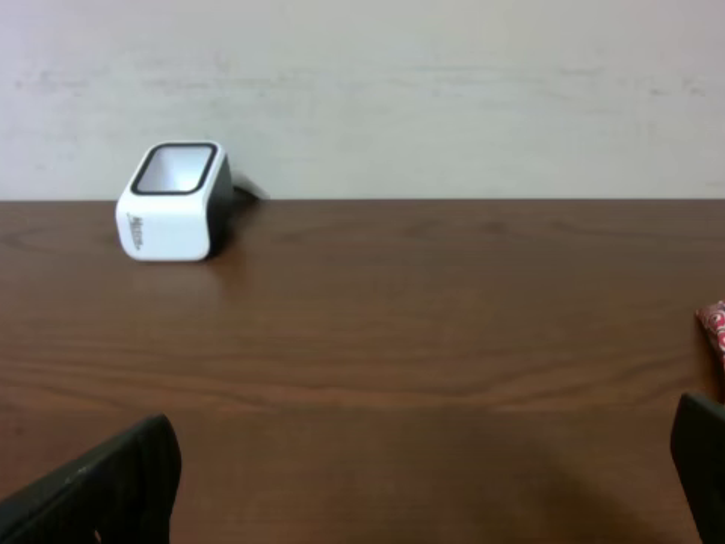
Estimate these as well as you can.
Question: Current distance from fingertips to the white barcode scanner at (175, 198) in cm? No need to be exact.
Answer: Approx. 44 cm

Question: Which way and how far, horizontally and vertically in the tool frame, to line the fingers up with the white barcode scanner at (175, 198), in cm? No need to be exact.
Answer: 22 cm left / 6 cm down

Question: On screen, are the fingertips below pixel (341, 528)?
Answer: No

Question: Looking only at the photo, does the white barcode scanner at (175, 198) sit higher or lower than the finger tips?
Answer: Higher

